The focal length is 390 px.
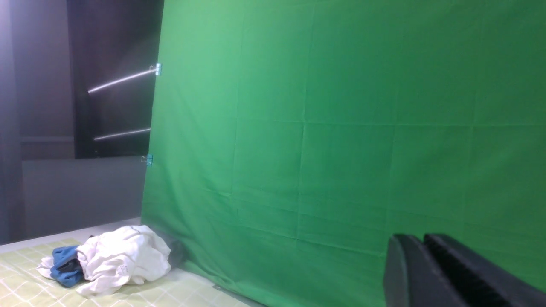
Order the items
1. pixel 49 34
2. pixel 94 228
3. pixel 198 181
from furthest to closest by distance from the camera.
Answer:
pixel 49 34 > pixel 94 228 > pixel 198 181

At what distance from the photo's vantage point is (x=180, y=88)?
40.68 inches

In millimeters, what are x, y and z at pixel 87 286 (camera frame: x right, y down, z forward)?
(-405, 264, 815)

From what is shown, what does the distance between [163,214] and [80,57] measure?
661mm

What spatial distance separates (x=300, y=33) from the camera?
2.767 ft

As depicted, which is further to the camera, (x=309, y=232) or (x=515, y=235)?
(x=309, y=232)

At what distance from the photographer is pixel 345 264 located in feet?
2.627

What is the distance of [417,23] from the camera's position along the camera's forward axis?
28.16 inches

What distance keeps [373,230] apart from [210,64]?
0.565 m

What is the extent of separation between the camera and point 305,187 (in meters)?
0.844

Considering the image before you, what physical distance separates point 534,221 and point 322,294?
0.422 meters

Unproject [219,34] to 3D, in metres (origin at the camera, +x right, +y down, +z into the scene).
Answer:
(-0.152, -0.313, 0.963)

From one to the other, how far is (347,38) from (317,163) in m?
0.264

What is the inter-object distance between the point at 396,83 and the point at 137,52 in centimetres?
84.1

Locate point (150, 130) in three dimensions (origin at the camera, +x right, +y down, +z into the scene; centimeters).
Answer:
(-36.6, -8.4, 109.2)

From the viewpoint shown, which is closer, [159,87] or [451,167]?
[451,167]

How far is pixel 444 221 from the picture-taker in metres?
0.698

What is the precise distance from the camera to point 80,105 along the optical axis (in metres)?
1.241

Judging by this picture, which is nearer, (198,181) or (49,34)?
(198,181)

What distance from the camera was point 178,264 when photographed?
3.296ft

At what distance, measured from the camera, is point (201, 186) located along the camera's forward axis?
0.995 meters

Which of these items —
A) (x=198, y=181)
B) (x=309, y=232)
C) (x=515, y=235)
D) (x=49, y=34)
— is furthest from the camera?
(x=49, y=34)

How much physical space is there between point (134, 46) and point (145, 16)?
0.099 meters
